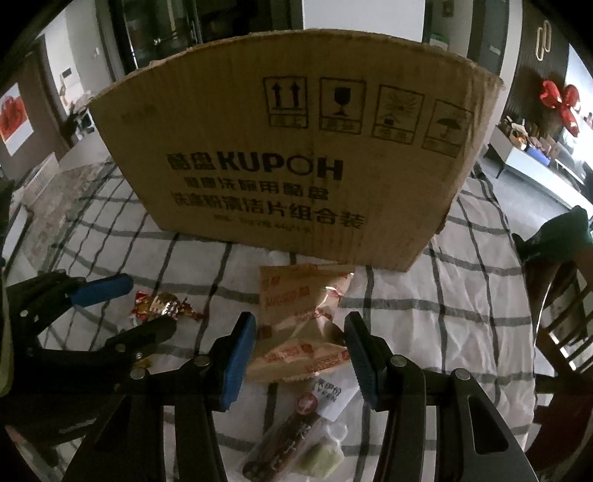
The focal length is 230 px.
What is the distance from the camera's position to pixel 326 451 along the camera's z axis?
96mm

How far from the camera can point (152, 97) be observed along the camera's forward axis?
75mm

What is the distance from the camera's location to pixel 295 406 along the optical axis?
0.112 metres

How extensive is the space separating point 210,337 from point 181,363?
0.101 feet

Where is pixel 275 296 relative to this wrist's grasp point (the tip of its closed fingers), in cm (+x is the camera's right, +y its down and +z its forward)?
(-1.6, -1.2, 0.5)

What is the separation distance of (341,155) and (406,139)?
0.029 m

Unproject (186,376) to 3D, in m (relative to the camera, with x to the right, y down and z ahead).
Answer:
(-0.041, 0.044, 0.066)

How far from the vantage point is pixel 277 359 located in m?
0.112

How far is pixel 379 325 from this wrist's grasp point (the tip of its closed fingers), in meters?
0.057

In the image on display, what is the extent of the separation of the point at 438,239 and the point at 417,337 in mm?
96

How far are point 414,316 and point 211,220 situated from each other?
166mm

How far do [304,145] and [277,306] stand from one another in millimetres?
86

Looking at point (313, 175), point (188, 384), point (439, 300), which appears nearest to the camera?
point (188, 384)

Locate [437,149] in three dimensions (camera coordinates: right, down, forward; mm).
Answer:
(56, -44, 74)

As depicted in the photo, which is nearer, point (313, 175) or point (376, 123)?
point (376, 123)

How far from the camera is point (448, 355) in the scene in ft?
0.421

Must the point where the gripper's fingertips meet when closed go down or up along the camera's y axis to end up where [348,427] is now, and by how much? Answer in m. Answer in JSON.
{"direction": "down", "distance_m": 0.070}

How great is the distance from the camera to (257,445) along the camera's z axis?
0.345ft

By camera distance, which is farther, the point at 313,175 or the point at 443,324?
the point at 443,324

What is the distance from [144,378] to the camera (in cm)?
6.0

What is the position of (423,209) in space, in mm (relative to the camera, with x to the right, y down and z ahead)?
(63, -24, 104)

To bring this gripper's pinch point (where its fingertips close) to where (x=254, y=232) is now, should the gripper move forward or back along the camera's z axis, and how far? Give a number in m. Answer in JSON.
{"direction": "forward", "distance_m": 0.035}

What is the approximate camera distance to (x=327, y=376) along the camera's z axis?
11.8 centimetres

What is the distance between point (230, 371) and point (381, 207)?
10.3cm

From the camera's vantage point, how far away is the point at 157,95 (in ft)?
0.243

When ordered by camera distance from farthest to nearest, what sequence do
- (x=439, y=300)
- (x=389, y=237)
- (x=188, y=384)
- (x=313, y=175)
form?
(x=439, y=300)
(x=389, y=237)
(x=313, y=175)
(x=188, y=384)

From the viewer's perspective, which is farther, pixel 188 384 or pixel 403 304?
pixel 403 304
